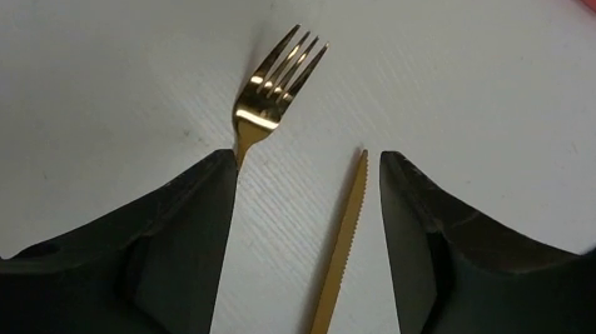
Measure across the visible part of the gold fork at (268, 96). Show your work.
Real size ~ 2.2 cm
Edges: (247, 82), (287, 108)
Size in pixels = sqrt((287 - 247)**2 + (108 - 82)**2) = 48 px
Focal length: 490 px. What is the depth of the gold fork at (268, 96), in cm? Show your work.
Distance = focal length * real size / size in pixels = 490 * 2.2 / 48 = 22.5 cm
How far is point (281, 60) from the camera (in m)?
0.23
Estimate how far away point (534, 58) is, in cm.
33.4
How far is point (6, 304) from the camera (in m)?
0.05
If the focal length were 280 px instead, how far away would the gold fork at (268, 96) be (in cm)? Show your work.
Distance = focal length * real size / size in pixels = 280 * 2.2 / 48 = 12.8 cm
